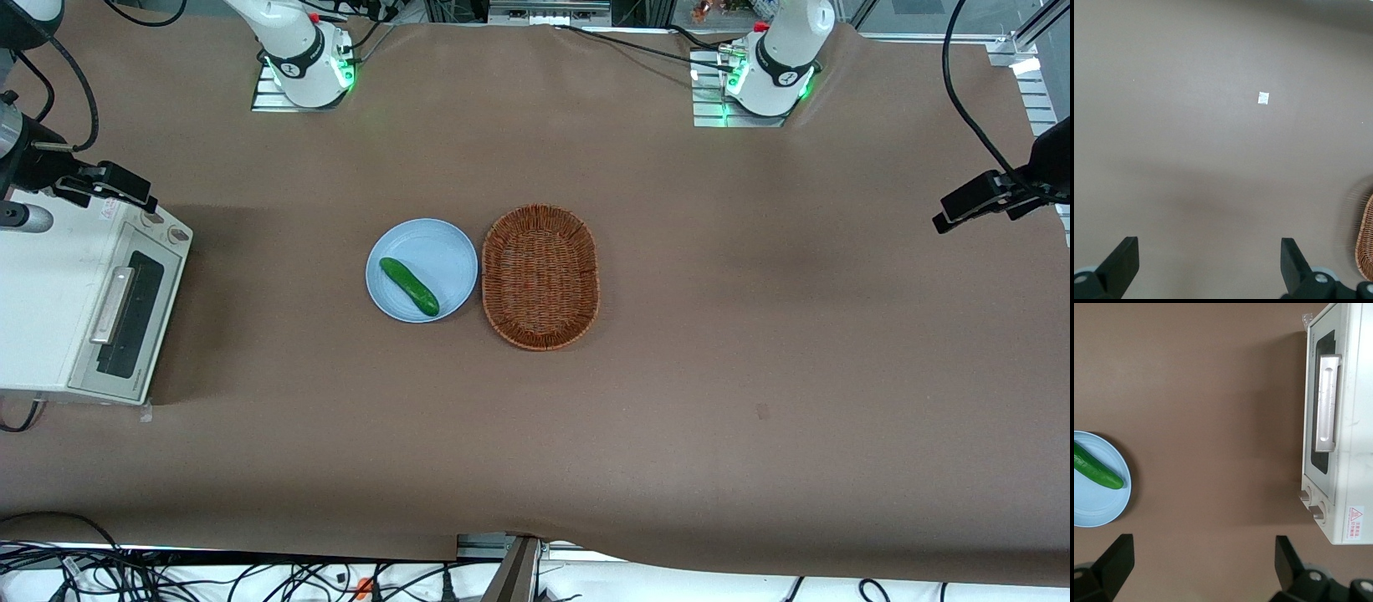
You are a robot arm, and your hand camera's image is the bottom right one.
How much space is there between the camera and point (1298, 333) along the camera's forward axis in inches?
19.10

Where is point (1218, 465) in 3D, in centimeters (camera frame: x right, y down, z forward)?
(-1.0, 2.9, 54.2)

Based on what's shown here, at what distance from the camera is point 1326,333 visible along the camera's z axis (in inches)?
14.70

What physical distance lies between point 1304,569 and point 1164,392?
472 millimetres

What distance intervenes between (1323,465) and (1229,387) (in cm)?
24.7

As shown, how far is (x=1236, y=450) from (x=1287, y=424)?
12.4 cm

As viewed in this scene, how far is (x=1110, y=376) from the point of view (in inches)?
19.80

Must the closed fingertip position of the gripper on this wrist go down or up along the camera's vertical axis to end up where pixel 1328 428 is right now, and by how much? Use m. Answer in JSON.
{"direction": "up", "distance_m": 0.087}

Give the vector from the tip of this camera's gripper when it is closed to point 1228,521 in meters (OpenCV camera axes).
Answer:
(0.020, 0.112, 0.416)

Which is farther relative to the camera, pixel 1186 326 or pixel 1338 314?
pixel 1186 326

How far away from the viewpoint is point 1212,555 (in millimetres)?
591

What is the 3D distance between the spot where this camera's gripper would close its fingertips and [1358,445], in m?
0.263

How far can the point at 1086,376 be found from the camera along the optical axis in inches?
19.81

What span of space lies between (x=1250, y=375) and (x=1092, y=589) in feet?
1.571

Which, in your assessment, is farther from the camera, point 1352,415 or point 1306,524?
point 1306,524

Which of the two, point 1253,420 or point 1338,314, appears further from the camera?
point 1253,420

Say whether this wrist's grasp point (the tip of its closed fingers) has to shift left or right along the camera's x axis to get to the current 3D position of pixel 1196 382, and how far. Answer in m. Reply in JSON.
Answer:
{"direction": "left", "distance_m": 0.048}

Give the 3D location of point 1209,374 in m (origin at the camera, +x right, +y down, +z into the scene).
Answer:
(-0.030, -0.162, 0.501)

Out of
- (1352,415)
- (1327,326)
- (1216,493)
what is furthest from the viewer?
(1216,493)

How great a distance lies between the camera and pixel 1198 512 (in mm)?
566

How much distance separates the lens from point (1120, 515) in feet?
1.871

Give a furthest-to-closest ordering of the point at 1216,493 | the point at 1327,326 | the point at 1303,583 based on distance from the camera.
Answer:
the point at 1216,493 > the point at 1327,326 > the point at 1303,583

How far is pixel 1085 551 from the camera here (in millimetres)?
592

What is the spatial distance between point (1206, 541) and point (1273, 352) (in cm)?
45.5

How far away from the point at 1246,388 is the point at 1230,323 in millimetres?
131

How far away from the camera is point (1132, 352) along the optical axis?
0.493m

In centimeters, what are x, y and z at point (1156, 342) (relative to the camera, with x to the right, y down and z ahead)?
(-13.7, -22.4, 48.9)
